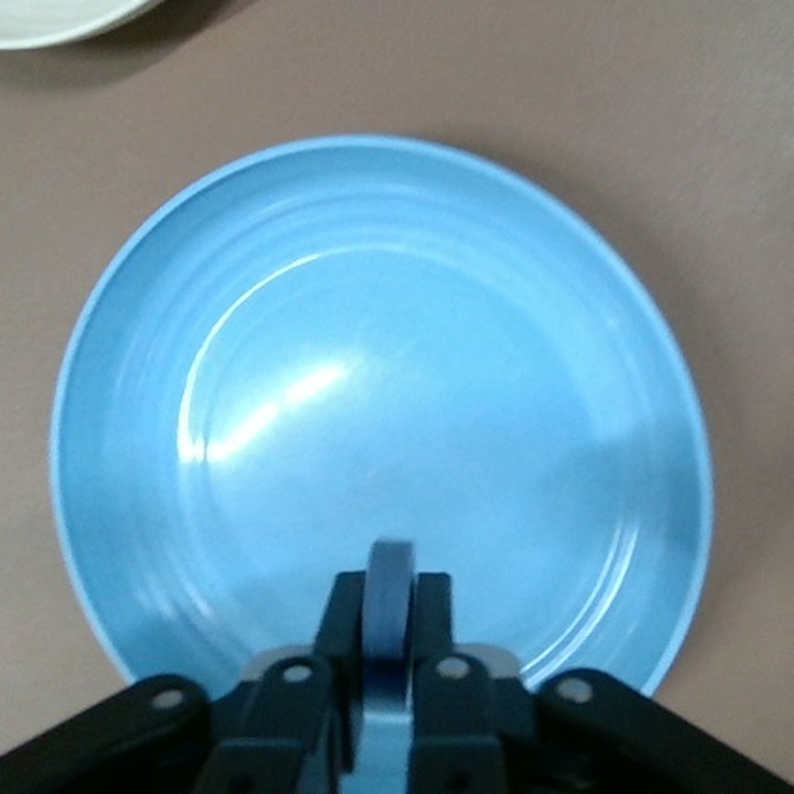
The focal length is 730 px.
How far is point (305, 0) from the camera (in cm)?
22.9
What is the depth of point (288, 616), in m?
0.233
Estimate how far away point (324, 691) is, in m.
0.111
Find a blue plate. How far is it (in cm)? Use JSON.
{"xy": [364, 341], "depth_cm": 22.3}
